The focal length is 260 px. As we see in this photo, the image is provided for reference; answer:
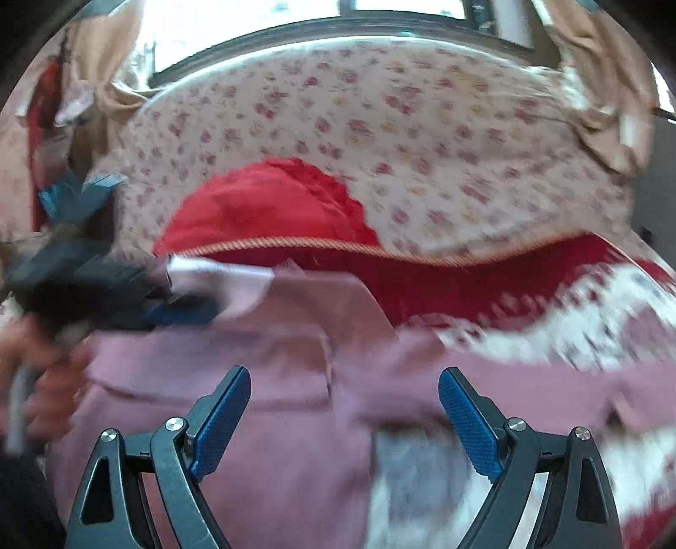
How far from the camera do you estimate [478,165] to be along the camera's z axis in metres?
0.397

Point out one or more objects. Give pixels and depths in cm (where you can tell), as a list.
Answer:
- red-and-white patterned blanket [592,321]
- cream flowered sheet [380,139]: 40.4 cm
- red cushion [262,211]: 33.6 cm

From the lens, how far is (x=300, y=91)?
38.1 cm

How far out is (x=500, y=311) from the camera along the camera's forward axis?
32.9 cm

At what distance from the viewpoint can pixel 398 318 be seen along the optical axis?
32.6 cm

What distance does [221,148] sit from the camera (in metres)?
0.432

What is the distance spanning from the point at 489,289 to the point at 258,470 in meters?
0.375

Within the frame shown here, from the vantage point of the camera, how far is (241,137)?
42.3cm

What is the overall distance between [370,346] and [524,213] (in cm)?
36.8

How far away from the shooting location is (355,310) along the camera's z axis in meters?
0.292

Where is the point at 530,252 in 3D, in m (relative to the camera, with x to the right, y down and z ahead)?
(0.322, -0.079, 0.349)

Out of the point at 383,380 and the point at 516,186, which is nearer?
the point at 383,380

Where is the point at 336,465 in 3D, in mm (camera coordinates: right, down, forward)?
(-3, 123, 165)

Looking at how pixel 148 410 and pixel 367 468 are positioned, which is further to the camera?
pixel 148 410

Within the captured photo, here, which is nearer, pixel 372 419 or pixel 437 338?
pixel 372 419

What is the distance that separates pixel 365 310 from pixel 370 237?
0.477ft

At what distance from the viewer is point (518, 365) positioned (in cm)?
24.6

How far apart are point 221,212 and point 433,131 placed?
390 millimetres
